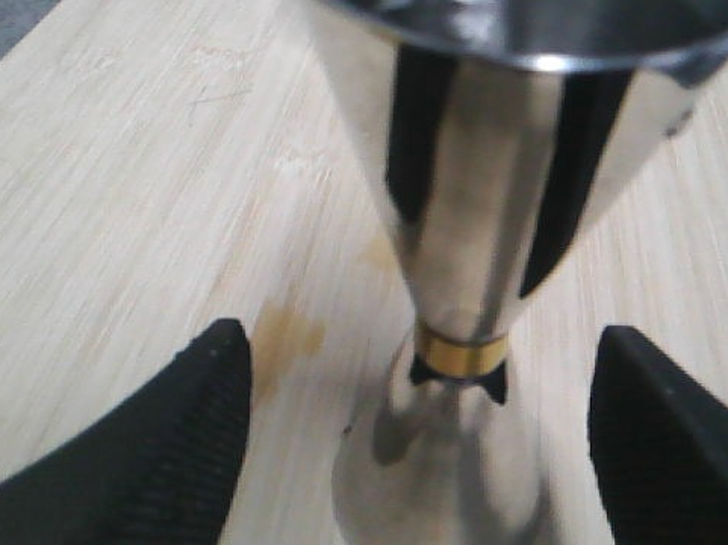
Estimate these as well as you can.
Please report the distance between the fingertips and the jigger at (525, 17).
about 57 millimeters
